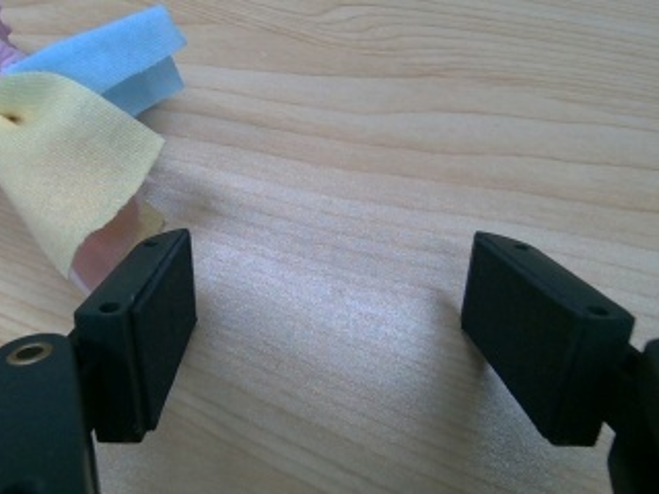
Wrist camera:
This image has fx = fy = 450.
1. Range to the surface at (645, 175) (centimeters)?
It's about 13.4 centimeters away.
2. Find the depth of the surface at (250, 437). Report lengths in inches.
Somewhere near 3.6 inches.
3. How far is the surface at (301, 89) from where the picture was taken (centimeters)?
About 14.2 centimeters from the camera.
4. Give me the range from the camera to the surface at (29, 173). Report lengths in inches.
Around 3.1 inches.
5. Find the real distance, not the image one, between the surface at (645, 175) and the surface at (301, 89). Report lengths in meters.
I get 0.103 meters.
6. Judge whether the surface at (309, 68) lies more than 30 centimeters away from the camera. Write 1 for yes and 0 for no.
0
